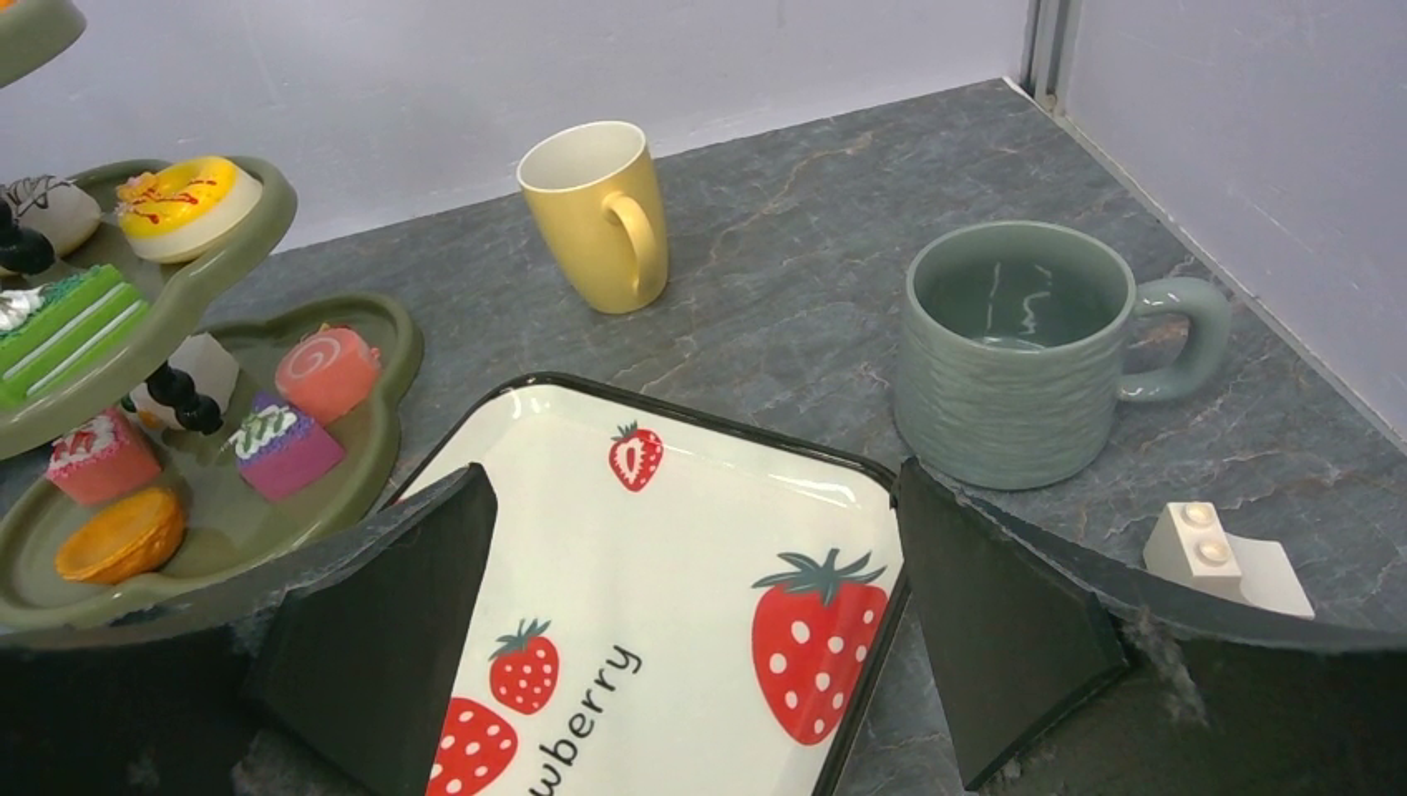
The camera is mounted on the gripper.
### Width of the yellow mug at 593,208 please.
7.3 cm

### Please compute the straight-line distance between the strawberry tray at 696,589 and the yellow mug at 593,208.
21.8 cm

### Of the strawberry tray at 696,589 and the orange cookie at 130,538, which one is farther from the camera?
The orange cookie

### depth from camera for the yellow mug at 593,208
40.4 cm

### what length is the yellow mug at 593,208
12.0 cm

